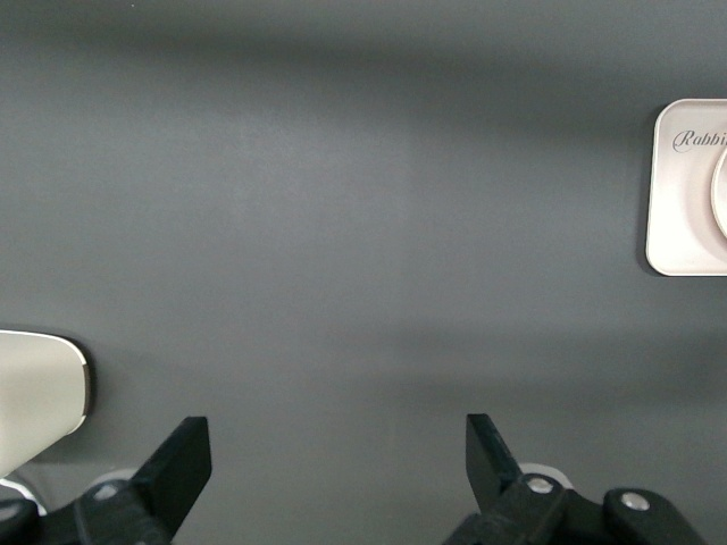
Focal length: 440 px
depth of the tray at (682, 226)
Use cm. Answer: 56.8 cm.
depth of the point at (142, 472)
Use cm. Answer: 11.6 cm.
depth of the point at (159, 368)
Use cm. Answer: 58.5 cm.
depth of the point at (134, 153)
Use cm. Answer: 55.3 cm.
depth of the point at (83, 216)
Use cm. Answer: 56.1 cm.
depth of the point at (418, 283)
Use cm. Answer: 57.4 cm.
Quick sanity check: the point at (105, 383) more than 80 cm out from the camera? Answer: No.
